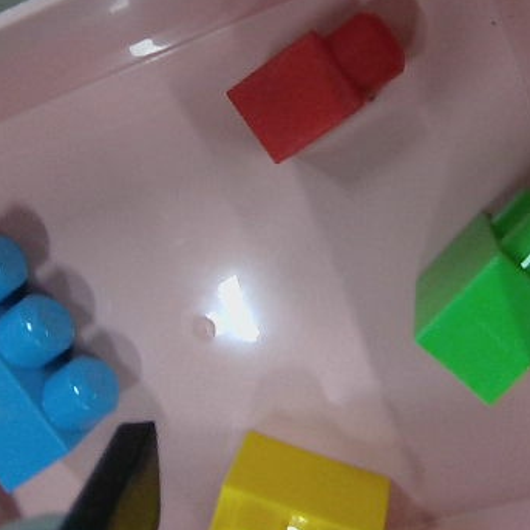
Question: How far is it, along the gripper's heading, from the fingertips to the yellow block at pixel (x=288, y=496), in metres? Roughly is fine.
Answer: Measured along the approach axis, the fingertips are short of the yellow block at pixel (x=288, y=496) by 0.11 m.

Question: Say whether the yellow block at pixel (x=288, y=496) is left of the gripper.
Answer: Yes

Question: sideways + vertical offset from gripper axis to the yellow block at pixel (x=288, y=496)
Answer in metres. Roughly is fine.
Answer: In the gripper's frame, pointing the fingers straight at the yellow block at pixel (x=288, y=496) calls for a shift of 0.02 m to the left and 0.08 m down.

